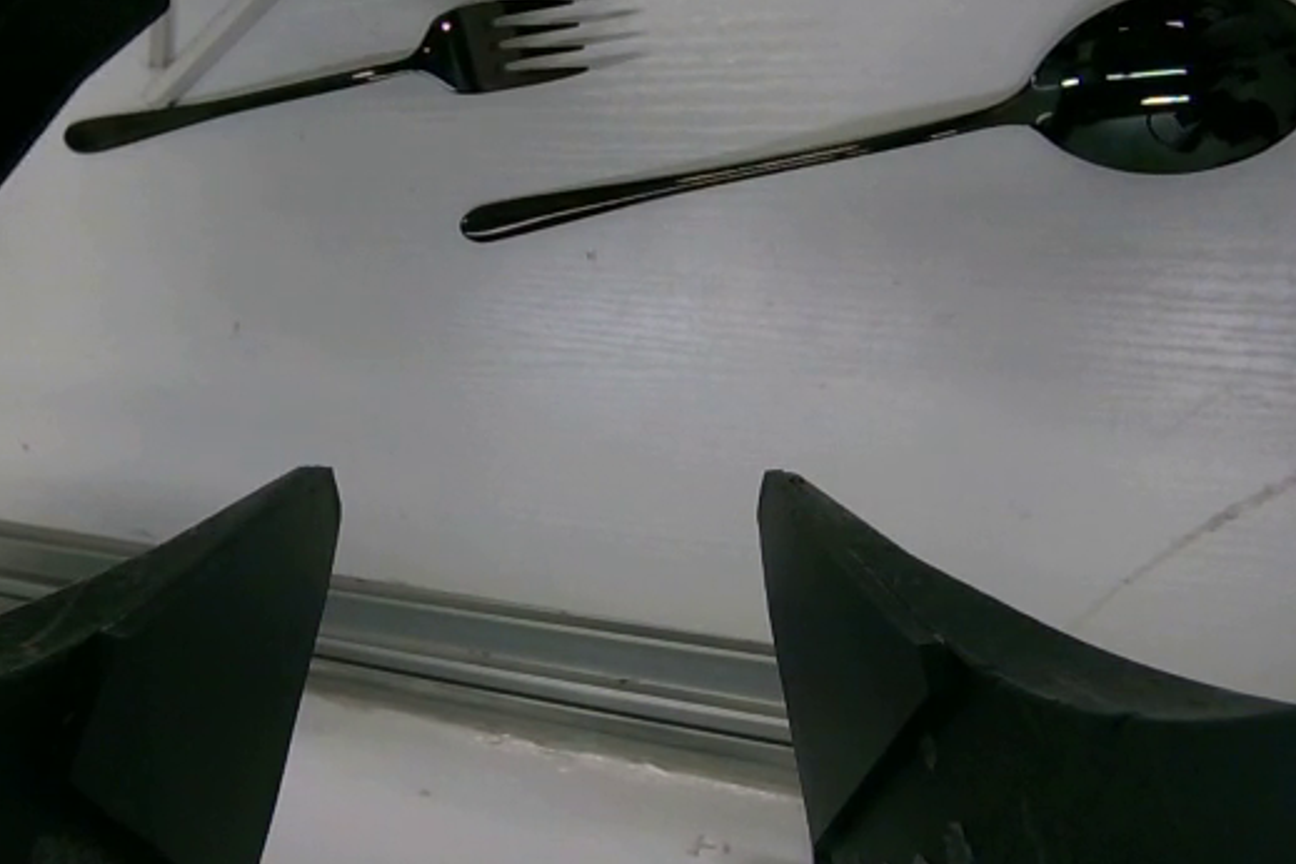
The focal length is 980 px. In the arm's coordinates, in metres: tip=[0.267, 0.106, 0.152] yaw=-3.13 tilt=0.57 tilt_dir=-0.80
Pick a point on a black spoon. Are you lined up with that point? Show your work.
Black spoon: pixel (1184, 81)
Spot straight below the gripper: (770, 227)
Offset right in the picture ≈ 0.086 m
Offset up in the picture ≈ 0.048 m
Picture right, in the arm's axes = (cos(yaw), sin(yaw)) = (cos(-3.13), sin(-3.13)) = (-1.000, -0.012)
Picture up, in the arm's axes = (-sin(yaw), cos(yaw)) = (0.012, -1.000)
Move = offset right × picture right + offset up × picture up = 0.086 × (-1.000, -0.012) + 0.048 × (0.012, -1.000) = (-0.085, -0.049) m
Goal = tip + move = (0.267, 0.106) + (-0.085, -0.049) = (0.182, 0.057) m
Distance to move = √((-0.085)² + (-0.049)²) = 0.098 m
Lined up (within 0.02 m)? 0.098 ≥ 0.02, so no
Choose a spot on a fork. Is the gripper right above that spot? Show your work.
Fork: pixel (473, 48)
Spot straight below the gripper: (770, 227)
Offset right in the picture ≈ -0.086 m
Offset up in the picture ≈ 0.041 m
Picture right, in the arm's axes = (cos(yaw), sin(yaw)) = (cos(-3.13), sin(-3.13)) = (-1.000, -0.012)
Picture up, in the arm's axes = (-sin(yaw), cos(yaw)) = (0.012, -1.000)
Move = offset right × picture right + offset up × picture up = -0.086 × (-1.000, -0.012) + 0.041 × (0.012, -1.000) = (0.086, -0.040) m
Goal = tip + move = (0.267, 0.106) + (0.086, -0.040) = (0.353, 0.066) m
Distance to move = √(0.086² + (-0.040)²) = 0.095 m
Lined up (within 0.02 m)? 0.095 ≥ 0.02, so no
